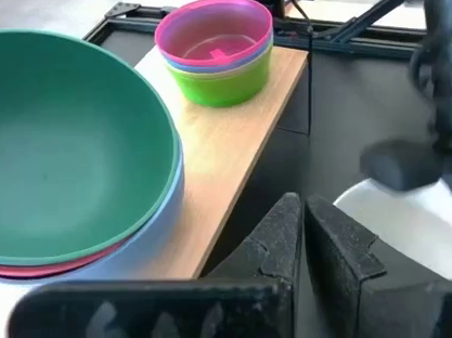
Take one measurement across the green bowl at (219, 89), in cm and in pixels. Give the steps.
Physical size ≈ 9.2 cm
Opposite edges: (180, 88), (269, 73)
Size in the image = √((269 − 180)² + (88 − 73)²) = 90 px
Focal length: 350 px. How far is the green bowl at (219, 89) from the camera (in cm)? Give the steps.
Depth = focal length × physical size / size in the image = 350 × 9.2 / 90 = 35.8 cm
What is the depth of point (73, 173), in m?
0.260
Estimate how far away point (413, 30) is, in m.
0.642
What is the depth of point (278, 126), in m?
0.530
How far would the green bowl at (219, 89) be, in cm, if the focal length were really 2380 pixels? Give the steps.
Depth = focal length × physical size / size in the image = 2380 × 9.2 / 90 = 243.3 cm
